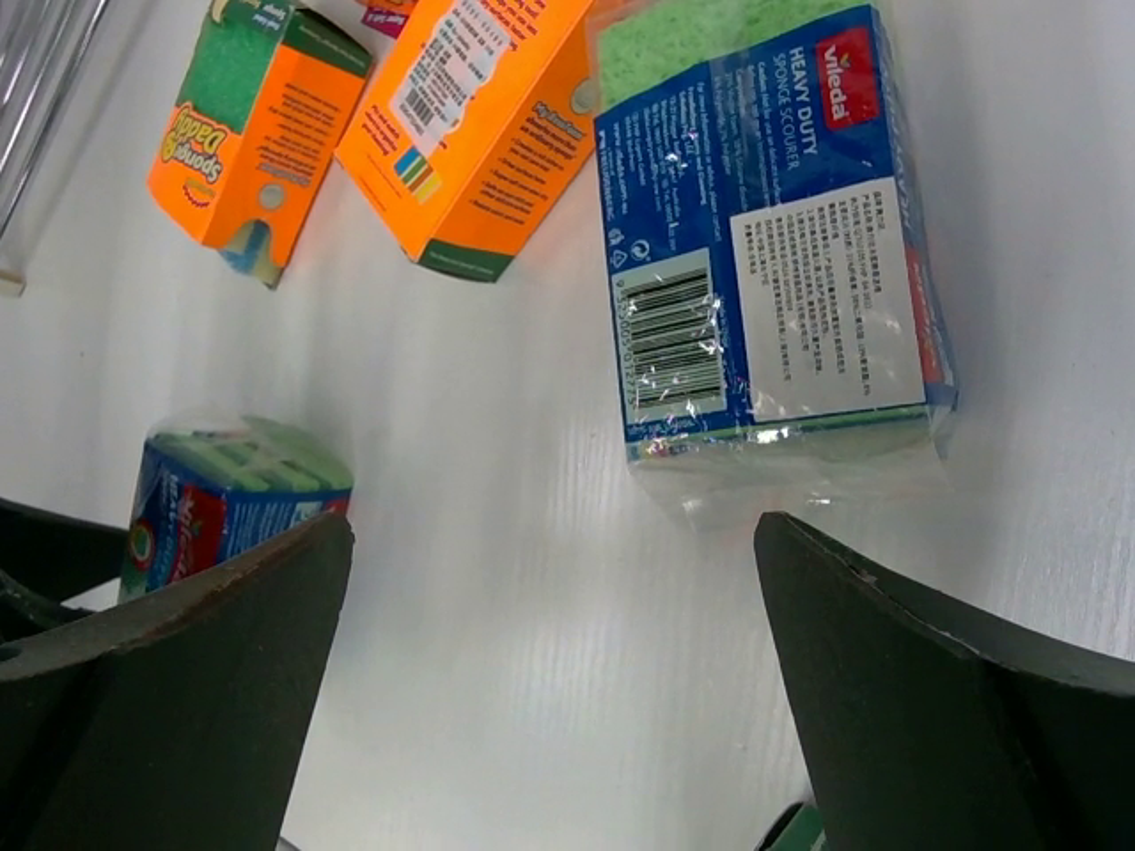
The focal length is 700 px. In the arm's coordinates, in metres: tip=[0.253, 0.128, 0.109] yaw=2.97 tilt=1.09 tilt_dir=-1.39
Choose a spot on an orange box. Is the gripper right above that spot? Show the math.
Orange box: pixel (470, 133)
Where the gripper would land: (716, 519)
Gap right in the picture ≈ -0.066 m
Gap up in the picture ≈ 0.131 m
Picture right, in the arm's axes = (cos(yaw), sin(yaw)) = (cos(2.97), sin(2.97)) = (-0.985, 0.171)
Picture up, in the arm's axes = (-sin(yaw), cos(yaw)) = (-0.171, -0.985)
Move = gap right × picture right + gap up × picture up = -0.066 × (-0.985, 0.171) + 0.131 × (-0.171, -0.985) = (0.043, -0.140) m
Target = tip + move = (0.253, 0.128) + (0.043, -0.140) = (0.296, -0.012) m
Distance to move = √(0.043² + (-0.140)²) = 0.146 m
Lined up (within 0.02 m)? 0.146 ≥ 0.02, so no
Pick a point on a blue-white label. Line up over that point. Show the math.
Blue-white label: pixel (774, 302)
Where the gripper would land: (716, 519)
Gap right in the picture ≈ 0.040 m
Gap up in the picture ≈ 0.052 m
Picture right, in the arm's axes = (cos(yaw), sin(yaw)) = (cos(2.97), sin(2.97)) = (-0.985, 0.171)
Picture up, in the arm's axes = (-sin(yaw), cos(yaw)) = (-0.171, -0.985)
Move = gap right × picture right + gap up × picture up = 0.040 × (-0.985, 0.171) + 0.052 × (-0.171, -0.985) = (-0.048, -0.044) m
Target = tip + move = (0.253, 0.128) + (-0.048, -0.044) = (0.205, 0.084) m
Distance to move = √((-0.048)² + (-0.044)²) = 0.065 m
Lined up to begin with (within 0.02 m)? 0.065 ≥ 0.02, so no
